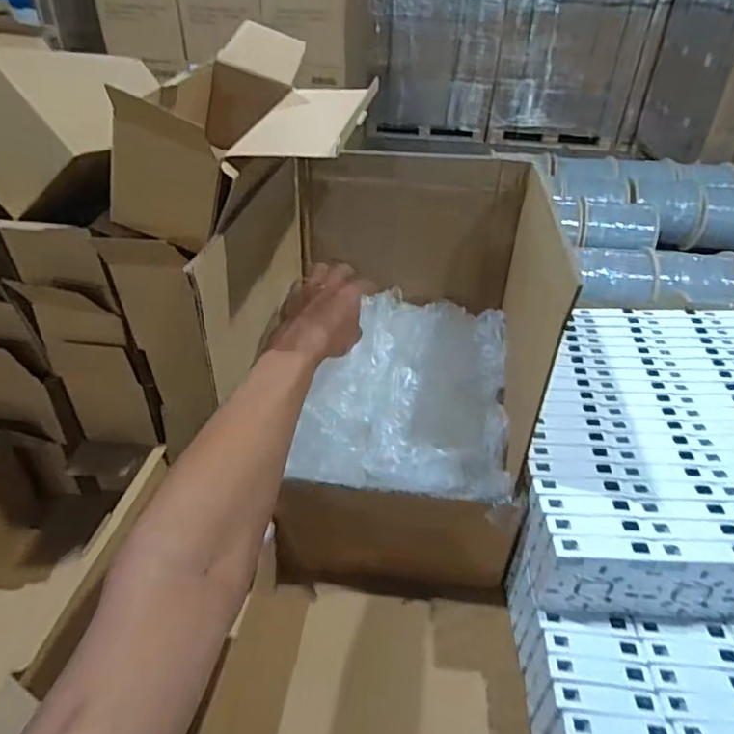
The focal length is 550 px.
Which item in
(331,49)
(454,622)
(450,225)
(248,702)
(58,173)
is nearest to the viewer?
(58,173)

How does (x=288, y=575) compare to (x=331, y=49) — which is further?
(x=331, y=49)

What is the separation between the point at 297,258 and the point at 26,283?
303 millimetres

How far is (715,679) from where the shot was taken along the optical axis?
467 mm

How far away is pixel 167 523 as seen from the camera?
0.306 meters

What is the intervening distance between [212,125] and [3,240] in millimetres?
265

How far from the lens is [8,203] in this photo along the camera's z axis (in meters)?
0.464

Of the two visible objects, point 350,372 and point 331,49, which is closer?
point 350,372

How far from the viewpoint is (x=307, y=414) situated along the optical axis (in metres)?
0.545

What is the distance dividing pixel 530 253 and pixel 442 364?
184 mm

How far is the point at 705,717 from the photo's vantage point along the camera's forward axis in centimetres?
44.1

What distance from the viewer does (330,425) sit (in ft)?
1.796

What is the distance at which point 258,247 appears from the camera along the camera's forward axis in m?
0.541

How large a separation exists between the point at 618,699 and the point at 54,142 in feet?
2.088

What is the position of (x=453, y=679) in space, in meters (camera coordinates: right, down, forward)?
(0.085, 0.304, 0.539)

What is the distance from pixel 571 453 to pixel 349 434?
221 mm

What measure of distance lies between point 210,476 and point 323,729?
31.6 cm

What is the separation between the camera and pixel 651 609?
502 millimetres

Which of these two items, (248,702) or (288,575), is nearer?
(248,702)

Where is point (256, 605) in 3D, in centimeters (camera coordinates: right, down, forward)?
(-11.8, 25.4, 59.0)

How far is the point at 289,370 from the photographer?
0.434 meters

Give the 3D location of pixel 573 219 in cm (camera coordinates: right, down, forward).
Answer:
(92.6, -66.2, 244.5)

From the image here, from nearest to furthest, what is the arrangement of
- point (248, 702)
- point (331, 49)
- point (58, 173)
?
point (58, 173) → point (248, 702) → point (331, 49)
